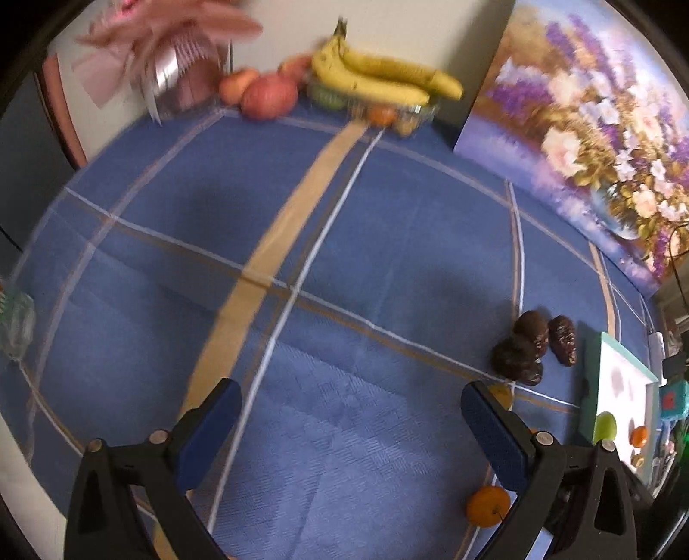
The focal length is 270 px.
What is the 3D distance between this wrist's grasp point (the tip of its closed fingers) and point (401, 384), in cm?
6.7

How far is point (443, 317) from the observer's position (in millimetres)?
206

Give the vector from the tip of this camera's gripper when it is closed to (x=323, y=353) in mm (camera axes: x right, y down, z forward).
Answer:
(-17, 0, 50)

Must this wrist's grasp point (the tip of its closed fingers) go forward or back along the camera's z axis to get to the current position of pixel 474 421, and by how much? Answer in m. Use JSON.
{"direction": "back", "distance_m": 0.040}

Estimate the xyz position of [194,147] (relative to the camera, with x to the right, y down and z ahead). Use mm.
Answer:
(-192, -195, 248)

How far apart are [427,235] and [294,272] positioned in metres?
0.128

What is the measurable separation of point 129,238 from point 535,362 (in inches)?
15.49

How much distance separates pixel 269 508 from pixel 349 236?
0.222 m

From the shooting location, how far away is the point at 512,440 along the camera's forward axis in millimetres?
64

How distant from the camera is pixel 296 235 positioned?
0.214m

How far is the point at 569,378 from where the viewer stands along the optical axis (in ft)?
0.665

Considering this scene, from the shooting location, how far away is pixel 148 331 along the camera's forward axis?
163 mm

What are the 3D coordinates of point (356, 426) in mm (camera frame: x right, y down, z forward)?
(6, 84, 164)

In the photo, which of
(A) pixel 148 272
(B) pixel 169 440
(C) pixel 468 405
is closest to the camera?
(B) pixel 169 440

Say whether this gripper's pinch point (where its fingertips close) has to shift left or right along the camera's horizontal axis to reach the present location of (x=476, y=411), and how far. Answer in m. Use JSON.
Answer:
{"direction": "right", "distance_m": 0.051}

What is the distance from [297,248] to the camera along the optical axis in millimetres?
210

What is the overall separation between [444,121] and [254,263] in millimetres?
403

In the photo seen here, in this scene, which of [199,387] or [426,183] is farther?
[426,183]

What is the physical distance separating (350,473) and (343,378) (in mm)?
68

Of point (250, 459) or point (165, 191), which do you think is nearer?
point (250, 459)

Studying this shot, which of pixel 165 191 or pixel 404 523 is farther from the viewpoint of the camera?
pixel 165 191

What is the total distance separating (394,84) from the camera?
0.843ft

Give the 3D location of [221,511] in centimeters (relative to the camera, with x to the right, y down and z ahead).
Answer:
(-8.7, 14.3, 12.4)

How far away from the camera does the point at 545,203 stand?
309 mm

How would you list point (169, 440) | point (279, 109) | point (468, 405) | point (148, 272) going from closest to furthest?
point (169, 440) → point (468, 405) → point (148, 272) → point (279, 109)

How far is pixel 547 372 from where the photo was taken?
0.662 ft

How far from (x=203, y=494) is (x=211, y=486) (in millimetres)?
10
